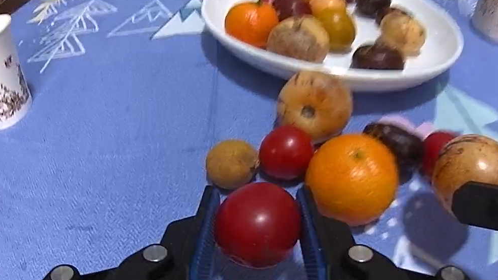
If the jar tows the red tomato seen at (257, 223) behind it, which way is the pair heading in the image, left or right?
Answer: right
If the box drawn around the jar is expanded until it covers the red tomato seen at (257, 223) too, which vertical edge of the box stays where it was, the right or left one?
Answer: right
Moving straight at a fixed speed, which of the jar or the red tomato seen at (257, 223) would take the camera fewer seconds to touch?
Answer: the red tomato
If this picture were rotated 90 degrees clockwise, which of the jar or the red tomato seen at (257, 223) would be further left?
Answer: the red tomato
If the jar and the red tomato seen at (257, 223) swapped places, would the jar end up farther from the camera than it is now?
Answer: no
